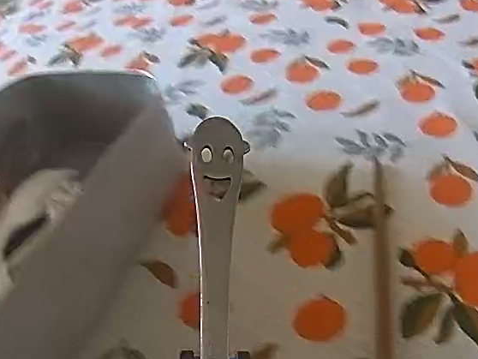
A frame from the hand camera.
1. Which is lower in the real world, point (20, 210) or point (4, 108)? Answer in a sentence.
Point (20, 210) is lower.
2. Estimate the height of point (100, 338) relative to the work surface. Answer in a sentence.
Its height is 0 cm.
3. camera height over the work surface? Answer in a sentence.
It's 18 cm up.
